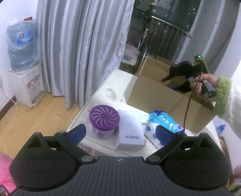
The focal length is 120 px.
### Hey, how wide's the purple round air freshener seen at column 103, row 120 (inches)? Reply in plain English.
2.2 inches, roughly.

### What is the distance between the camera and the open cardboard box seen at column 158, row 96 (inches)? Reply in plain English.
Looks like 11.7 inches.

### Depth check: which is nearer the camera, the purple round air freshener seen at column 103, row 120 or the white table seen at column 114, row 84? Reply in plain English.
Looks like the purple round air freshener.

